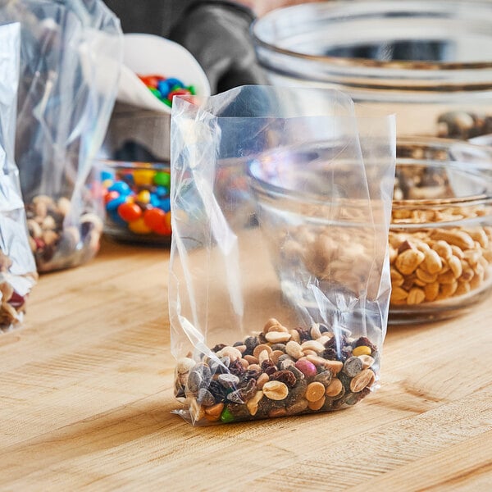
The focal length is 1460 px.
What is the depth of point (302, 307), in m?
0.85
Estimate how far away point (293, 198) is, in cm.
89.8
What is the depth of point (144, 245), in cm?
112.6
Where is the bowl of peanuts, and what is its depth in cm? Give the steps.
Pixel: (439, 229)
Opposite edges: (433, 319), (446, 140)
Span in pixels = √((446 - 433)² + (319 - 140)²) = 179 px
True span ≈ 11.7 cm
Distance = focal length · true span / span in pixels = 1460 · 11.7 / 179 = 95.4 cm
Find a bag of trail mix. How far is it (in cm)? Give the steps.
Pixel: (277, 252)
Opposite edges: (267, 417), (287, 88)
Span in pixels = √((287 - 267)² + (417 - 88)²) = 330 px
True span ≈ 19.1 cm
Distance = focal length · true span / span in pixels = 1460 · 19.1 / 330 = 84.5 cm
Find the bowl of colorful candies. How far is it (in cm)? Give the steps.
Pixel: (136, 201)
Opposite edges: (123, 161), (150, 243)
Span in pixels = √((150 - 123)² + (243 - 161)²) = 86 px
True span ≈ 6.6 cm
Distance = focal length · true span / span in pixels = 1460 · 6.6 / 86 = 112.0 cm
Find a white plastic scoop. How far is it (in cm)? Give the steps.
Pixel: (158, 65)
Opposite edges: (121, 68), (204, 72)
Span in pixels = √((204 - 121)² + (72 - 68)²) = 83 px
True span ≈ 6.3 cm
Distance = focal length · true span / span in pixels = 1460 · 6.3 / 83 = 110.8 cm
